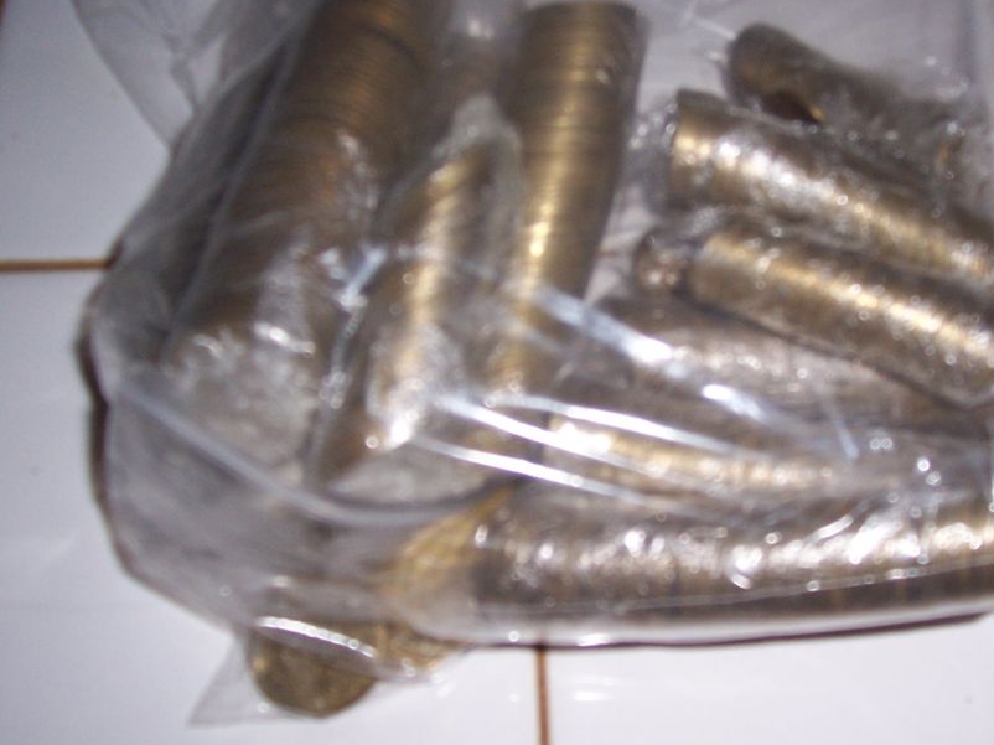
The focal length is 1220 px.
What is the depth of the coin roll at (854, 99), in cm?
23.7
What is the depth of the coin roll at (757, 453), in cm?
20.3
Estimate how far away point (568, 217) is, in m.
0.20
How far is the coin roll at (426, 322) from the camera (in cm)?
20.6
